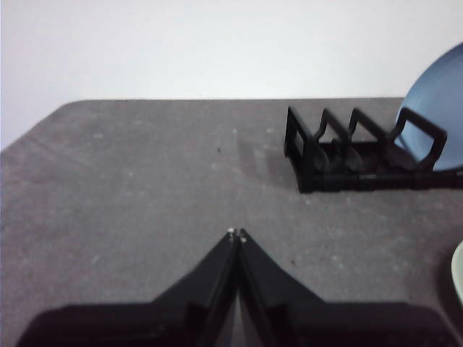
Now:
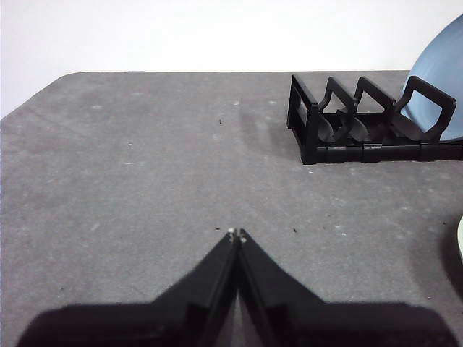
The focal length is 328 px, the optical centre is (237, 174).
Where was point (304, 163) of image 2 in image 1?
[301, 192]
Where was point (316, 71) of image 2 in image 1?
[312, 98]
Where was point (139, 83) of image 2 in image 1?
[140, 111]
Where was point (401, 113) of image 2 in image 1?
[395, 142]
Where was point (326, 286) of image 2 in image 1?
hidden
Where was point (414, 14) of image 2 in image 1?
[405, 44]
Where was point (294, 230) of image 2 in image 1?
[292, 261]
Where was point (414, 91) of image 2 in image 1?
[407, 121]
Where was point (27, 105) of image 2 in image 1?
[29, 135]
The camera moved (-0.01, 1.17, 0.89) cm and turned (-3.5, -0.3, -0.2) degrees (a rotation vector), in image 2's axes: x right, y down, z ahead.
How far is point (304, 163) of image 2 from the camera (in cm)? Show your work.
Same point in image 1: (301, 192)
Lens distortion: small
Without the rotation = (301, 192) rotated by (3.5, 0.3, 0.2) degrees = (303, 172)
Parallax in y = 172 - 163 = 9 px, too small to triangulate
Depth by eye ≈ 41.2 cm
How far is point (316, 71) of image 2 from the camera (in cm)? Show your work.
Same point in image 1: (312, 98)
Lens distortion: small
Without the rotation = (312, 98) rotated by (3.5, 0.3, 0.2) degrees = (315, 77)
Parallax in y = 77 - 71 = 6 px, too small to triangulate
Depth by eye ≈ 76.0 cm
